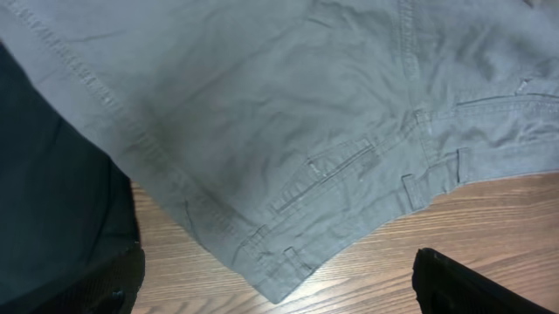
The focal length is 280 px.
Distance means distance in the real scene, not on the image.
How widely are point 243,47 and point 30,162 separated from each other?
22.9cm

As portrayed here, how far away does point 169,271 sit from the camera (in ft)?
1.113

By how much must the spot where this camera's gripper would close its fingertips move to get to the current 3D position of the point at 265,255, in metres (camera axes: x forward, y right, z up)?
(0.253, -0.019, -0.086)

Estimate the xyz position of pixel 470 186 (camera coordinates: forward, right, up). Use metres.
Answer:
(0.357, 0.240, -0.036)

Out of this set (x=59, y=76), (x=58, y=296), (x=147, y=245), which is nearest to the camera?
(x=58, y=296)

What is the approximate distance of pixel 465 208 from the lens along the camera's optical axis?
0.365m

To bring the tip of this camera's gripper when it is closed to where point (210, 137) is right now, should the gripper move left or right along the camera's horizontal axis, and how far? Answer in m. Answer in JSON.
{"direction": "left", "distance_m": 0.074}

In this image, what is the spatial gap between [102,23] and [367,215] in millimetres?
349

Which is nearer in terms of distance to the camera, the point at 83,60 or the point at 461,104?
the point at 83,60

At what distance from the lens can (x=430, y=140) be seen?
1.098ft

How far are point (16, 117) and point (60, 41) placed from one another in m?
0.080

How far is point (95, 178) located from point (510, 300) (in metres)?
0.325

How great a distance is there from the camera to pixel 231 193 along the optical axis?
323mm

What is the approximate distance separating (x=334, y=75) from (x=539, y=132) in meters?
0.273

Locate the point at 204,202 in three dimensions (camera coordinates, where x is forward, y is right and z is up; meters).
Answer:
(0.322, -0.087, -0.051)

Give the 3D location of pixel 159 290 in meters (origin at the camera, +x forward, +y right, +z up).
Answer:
(0.344, -0.149, -0.163)

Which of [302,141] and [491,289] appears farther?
[302,141]

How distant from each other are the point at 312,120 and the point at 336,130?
0.099 feet

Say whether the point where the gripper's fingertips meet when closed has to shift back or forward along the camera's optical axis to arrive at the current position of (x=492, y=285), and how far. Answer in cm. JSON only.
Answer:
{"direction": "back", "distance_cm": 2.8}

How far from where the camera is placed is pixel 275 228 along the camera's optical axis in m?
0.340

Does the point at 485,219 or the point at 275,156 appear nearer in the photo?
the point at 275,156

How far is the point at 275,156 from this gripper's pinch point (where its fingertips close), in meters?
0.226

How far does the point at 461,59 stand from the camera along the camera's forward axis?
0.314 metres

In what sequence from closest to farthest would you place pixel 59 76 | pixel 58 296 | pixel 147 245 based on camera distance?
pixel 58 296 → pixel 59 76 → pixel 147 245

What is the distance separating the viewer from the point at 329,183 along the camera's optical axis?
0.334 metres

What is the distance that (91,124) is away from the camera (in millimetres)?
276

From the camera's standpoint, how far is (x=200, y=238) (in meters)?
0.333
